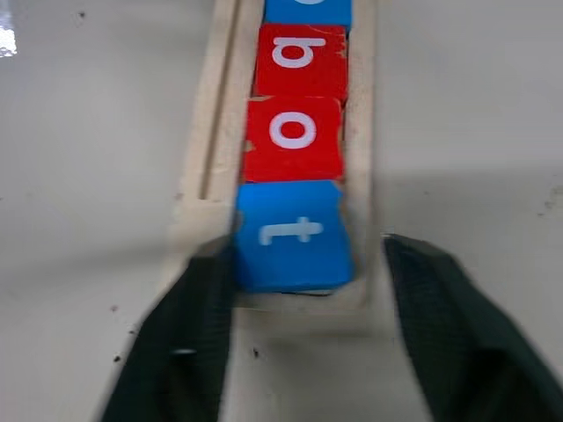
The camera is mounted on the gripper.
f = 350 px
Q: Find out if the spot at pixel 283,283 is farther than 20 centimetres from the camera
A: No
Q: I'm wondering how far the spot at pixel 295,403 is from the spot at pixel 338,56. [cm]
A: I'd say 11.6 centimetres.
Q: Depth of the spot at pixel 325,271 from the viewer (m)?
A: 0.095 metres from the camera.
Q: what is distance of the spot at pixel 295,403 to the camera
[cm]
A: That's 10.3 centimetres.
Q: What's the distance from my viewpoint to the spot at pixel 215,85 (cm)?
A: Estimated at 12.6 centimetres.
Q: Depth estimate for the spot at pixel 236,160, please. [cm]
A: 11.9 centimetres from the camera.
